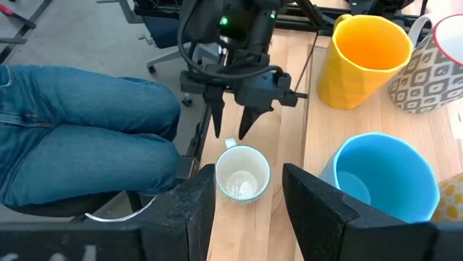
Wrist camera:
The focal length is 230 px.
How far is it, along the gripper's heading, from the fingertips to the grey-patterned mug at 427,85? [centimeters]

Still 17.7 centimeters.

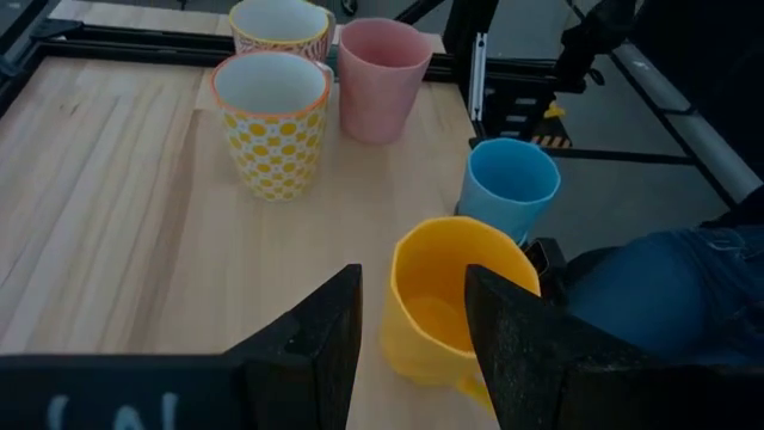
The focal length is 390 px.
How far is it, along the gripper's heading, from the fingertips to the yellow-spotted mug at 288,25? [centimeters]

Still 31.4 centimeters.

